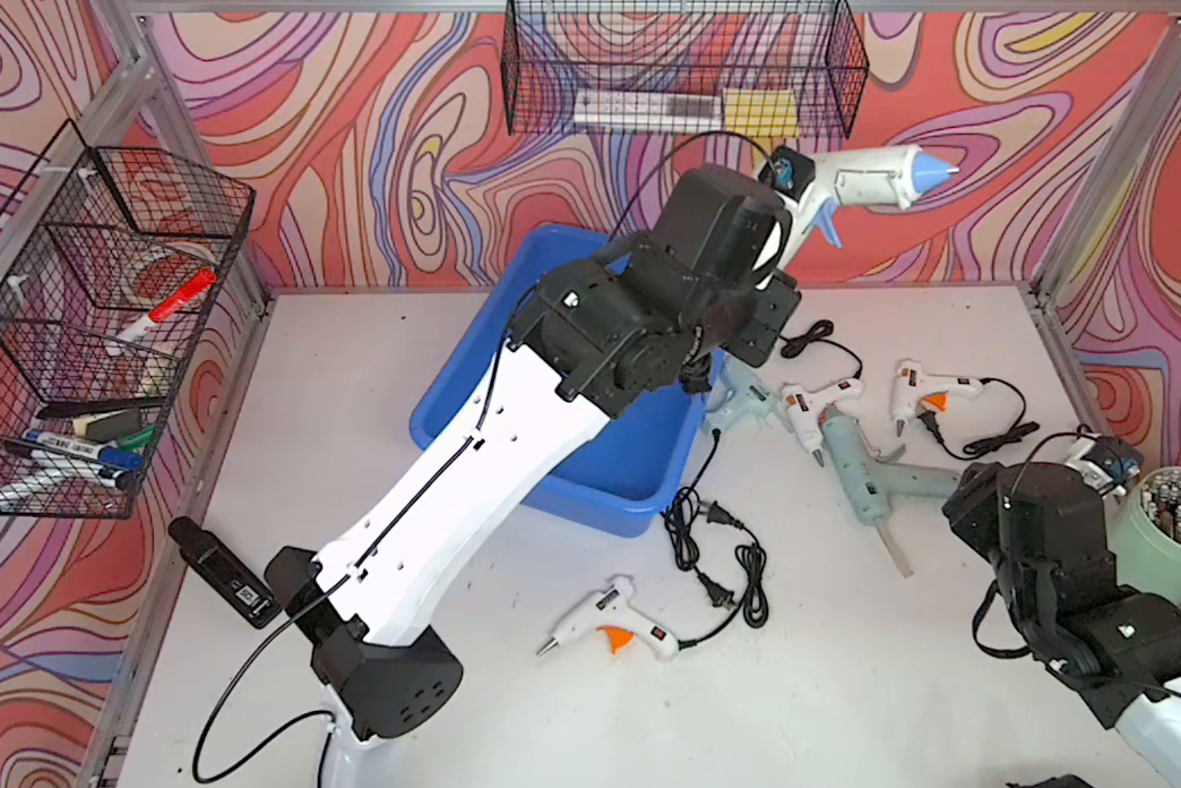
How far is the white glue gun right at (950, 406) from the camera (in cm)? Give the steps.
Edge pixels: (890, 391), (1011, 422)
True span ≈ 16.1 cm
Apparent span = √((1011 - 890)² + (422 - 391)²) = 125 px
Focal length ≈ 830 px
Distance = focal length × true span / apparent span = 830 × 16.1 / 125 = 106.9 cm
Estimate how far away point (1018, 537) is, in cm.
59.8
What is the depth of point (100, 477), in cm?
67.0
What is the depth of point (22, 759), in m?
0.781
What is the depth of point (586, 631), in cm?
89.0
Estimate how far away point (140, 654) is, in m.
0.931
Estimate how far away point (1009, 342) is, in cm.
117.7
